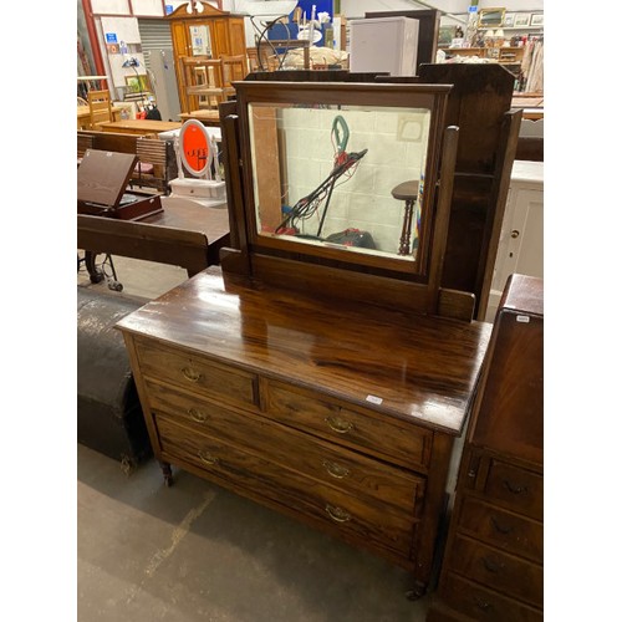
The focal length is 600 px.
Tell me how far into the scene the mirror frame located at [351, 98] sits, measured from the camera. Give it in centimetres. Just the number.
181.0

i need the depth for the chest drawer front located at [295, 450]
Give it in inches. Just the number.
77.9

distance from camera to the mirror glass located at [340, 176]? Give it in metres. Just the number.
1.983

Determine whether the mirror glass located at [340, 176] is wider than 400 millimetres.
Yes.

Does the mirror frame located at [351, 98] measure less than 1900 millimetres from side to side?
Yes.

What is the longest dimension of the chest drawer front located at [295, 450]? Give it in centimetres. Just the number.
95.4

